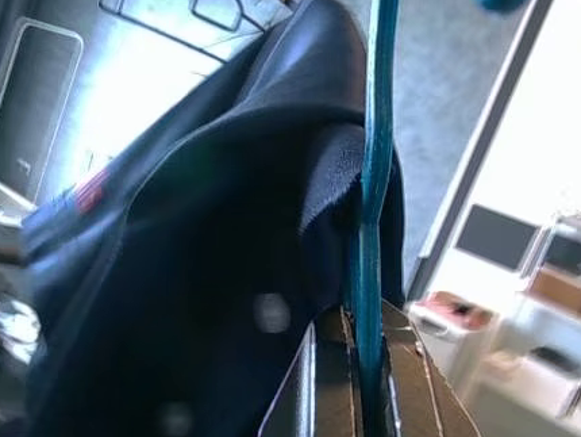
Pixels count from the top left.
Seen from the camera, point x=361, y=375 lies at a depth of 3.2 inches.
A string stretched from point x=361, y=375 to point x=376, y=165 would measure 1.3 inches.
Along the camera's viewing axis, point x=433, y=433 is 2.7 inches out.
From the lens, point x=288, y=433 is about 2.7 inches away.
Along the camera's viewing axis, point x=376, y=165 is 3.5 inches out.
